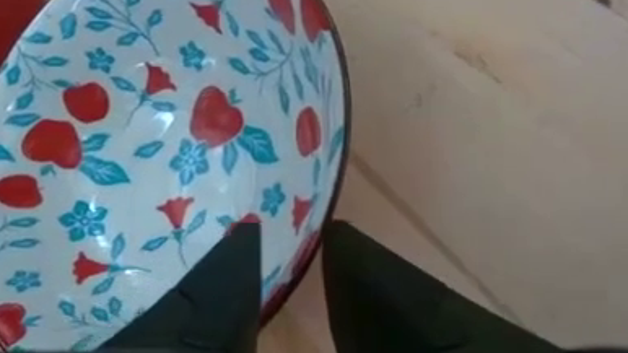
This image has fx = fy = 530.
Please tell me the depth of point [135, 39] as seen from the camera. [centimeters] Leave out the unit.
16
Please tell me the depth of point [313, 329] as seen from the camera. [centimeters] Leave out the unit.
16
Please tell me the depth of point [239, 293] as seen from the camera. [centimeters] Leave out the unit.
7
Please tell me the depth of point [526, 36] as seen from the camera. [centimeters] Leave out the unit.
15
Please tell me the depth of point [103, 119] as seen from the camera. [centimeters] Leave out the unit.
17
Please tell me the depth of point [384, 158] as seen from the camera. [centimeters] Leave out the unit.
16
